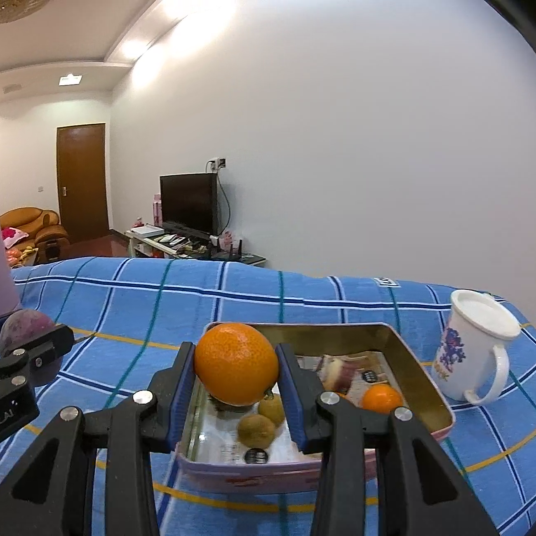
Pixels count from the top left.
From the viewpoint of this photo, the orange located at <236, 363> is 4.0 inches away.
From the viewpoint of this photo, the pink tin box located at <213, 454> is 6.2 inches away.
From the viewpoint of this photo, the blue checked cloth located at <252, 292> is 12.3 inches away.
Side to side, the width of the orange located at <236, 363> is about 1.4 inches.
